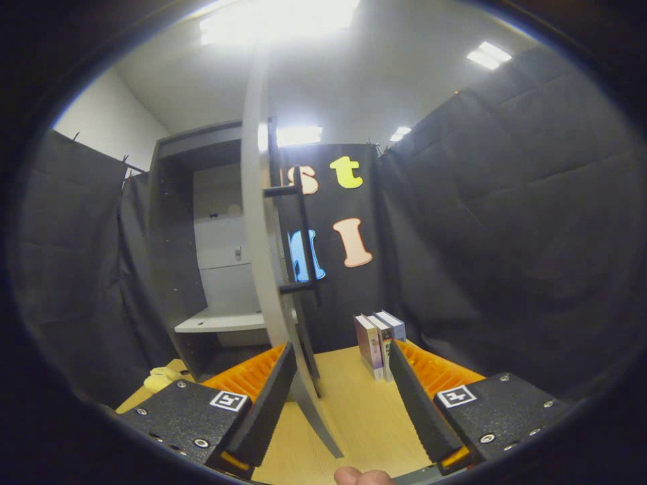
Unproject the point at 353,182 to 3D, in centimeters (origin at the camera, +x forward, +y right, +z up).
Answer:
(118.3, 16.1, 38.3)

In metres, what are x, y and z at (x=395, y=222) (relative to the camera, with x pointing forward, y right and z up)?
(1.122, 0.377, 0.123)

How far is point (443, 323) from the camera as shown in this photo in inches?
35.05

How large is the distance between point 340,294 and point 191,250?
0.74 metres

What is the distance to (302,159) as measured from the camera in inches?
45.75

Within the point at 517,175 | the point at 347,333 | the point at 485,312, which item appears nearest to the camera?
the point at 517,175

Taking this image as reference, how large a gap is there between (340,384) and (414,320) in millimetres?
655

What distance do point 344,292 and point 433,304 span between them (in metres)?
0.46

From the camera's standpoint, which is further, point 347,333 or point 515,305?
point 347,333

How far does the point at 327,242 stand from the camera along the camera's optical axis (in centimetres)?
112.2

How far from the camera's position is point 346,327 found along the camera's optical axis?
105.6cm

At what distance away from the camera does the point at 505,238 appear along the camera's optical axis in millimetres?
573

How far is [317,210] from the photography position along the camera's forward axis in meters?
1.14

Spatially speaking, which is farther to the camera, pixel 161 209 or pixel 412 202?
pixel 412 202

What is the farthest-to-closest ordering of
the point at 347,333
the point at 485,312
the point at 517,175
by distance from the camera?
the point at 347,333 → the point at 485,312 → the point at 517,175

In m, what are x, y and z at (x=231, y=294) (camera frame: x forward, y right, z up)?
(0.735, -0.338, -0.209)

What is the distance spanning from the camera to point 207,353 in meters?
0.56

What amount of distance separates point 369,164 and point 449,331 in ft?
3.71

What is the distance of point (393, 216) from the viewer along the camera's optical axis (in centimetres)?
113.1

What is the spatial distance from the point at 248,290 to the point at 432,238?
84.5 cm

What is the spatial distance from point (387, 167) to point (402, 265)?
0.64 m

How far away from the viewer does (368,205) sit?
1.18 meters

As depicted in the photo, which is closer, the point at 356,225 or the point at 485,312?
the point at 485,312
